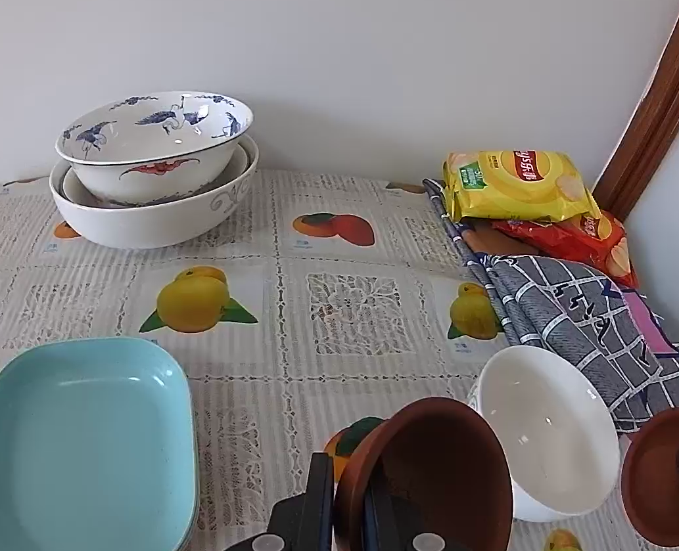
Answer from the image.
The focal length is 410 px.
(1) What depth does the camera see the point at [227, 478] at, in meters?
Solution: 0.208 meters
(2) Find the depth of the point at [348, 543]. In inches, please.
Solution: 3.3 inches
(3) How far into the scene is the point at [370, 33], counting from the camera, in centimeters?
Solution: 40.9 centimeters
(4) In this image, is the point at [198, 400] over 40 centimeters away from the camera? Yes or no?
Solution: no
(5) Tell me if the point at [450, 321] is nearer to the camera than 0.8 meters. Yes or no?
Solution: yes
